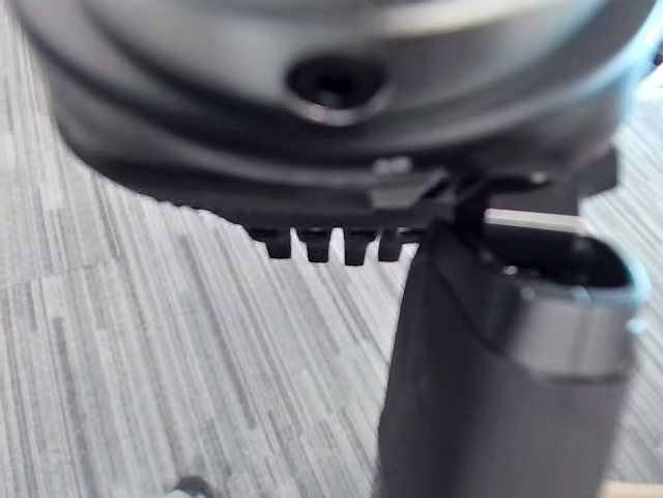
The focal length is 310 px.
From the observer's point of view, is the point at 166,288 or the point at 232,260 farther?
the point at 232,260

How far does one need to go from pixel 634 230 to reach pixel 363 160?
5.221 feet

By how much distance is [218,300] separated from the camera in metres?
0.64

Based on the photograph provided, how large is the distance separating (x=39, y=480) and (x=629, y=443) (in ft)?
3.93

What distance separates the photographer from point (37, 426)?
0.47m

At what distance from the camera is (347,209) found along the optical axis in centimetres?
5.2

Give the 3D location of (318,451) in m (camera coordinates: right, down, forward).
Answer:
(-0.051, 0.333, 0.567)

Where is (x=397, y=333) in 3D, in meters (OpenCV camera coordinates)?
(0.012, 0.014, 0.069)

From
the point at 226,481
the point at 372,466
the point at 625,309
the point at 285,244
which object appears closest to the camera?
the point at 625,309

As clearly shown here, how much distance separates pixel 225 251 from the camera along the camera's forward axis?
69.7cm

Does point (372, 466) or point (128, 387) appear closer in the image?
point (128, 387)

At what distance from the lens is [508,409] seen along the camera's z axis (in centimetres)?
4.6

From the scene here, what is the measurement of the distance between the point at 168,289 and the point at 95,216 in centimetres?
23.7

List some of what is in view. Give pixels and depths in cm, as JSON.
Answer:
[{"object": "carpet", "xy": [124, 342], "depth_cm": 56.3}]

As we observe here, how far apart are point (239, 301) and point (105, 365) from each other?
25.0 centimetres

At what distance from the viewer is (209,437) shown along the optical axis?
0.53 metres

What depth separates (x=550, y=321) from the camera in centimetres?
4.2

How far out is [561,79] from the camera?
0.04 metres
